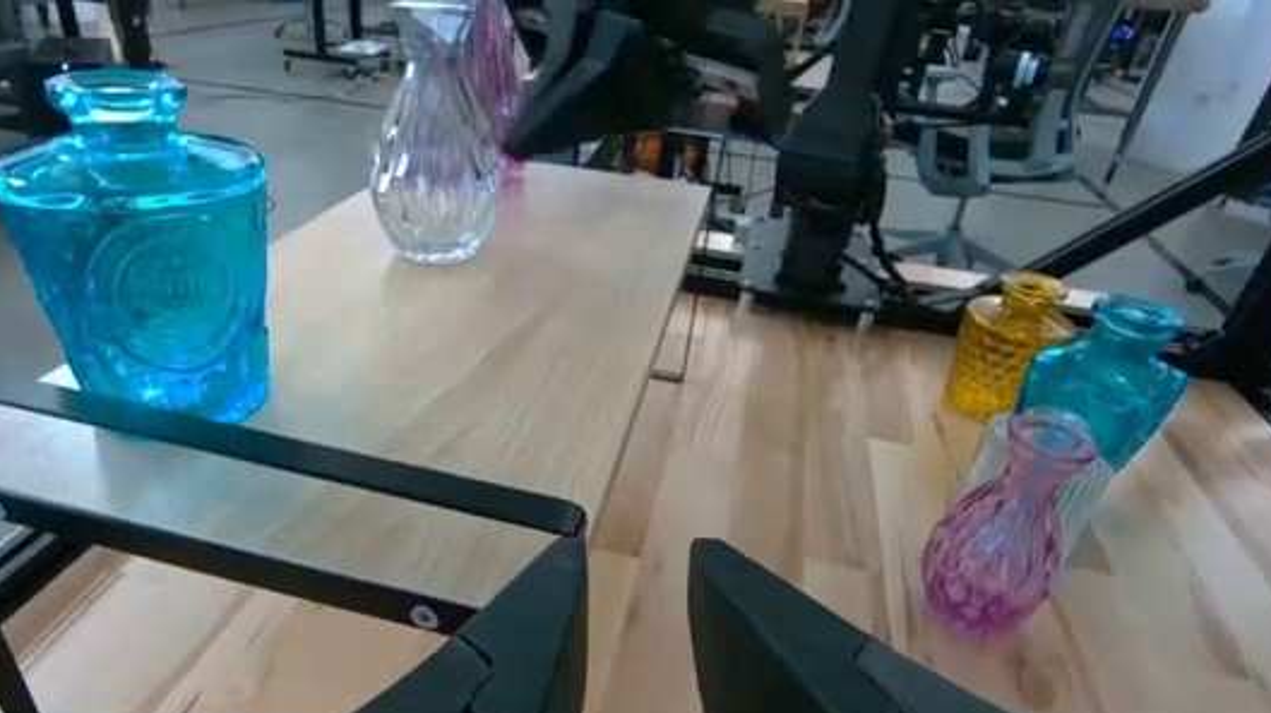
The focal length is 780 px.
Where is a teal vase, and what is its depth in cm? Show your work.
Pixel: (1104, 375)
Edges: (1068, 344), (1173, 407)
Size in the image = √((1173 − 1068)² + (407 − 344)²) = 122 px
Physical size ≈ 6.8 cm
Distance = focal length × physical size / size in the image = 780 × 6.8 / 122 = 43.5 cm
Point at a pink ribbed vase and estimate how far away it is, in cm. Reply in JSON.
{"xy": [488, 56], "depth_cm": 34.3}
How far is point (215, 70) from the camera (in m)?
4.93
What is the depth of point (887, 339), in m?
0.69
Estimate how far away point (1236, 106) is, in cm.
419.8
